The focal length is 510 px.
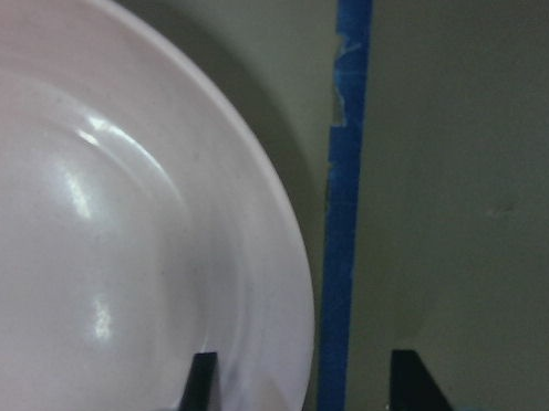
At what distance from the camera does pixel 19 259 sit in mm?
161

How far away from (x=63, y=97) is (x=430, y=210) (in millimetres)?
116

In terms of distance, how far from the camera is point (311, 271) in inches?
6.59

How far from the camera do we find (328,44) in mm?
147

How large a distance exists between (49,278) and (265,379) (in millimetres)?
76

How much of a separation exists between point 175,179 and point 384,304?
8.0 centimetres

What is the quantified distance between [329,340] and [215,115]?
86mm

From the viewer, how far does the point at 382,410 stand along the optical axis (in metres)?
0.18

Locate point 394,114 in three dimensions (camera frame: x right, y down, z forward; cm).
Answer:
(3.6, -2.7, 15.4)

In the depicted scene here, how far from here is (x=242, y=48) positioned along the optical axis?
146mm

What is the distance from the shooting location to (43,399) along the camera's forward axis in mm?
176

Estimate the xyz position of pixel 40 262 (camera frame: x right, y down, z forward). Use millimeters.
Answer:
(-74, 18, 161)

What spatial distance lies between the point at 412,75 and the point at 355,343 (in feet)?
0.29

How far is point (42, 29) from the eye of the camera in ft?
0.44

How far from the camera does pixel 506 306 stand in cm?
17.5

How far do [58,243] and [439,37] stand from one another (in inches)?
5.16

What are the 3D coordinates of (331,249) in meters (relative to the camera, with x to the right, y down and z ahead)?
(0.018, 0.014, 0.165)

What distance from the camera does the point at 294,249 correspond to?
14.7 centimetres
